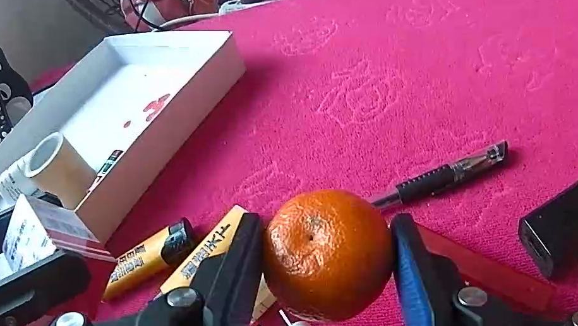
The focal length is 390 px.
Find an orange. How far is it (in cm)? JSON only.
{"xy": [326, 253], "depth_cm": 10.3}
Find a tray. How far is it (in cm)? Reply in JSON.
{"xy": [203, 74], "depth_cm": 29.9}
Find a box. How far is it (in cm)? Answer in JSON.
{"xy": [34, 230], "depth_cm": 12.0}
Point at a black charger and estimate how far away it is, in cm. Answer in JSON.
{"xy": [570, 224], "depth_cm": 13.5}
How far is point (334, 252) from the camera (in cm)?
10.3
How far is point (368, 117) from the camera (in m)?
0.25
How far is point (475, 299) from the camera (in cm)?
7.8
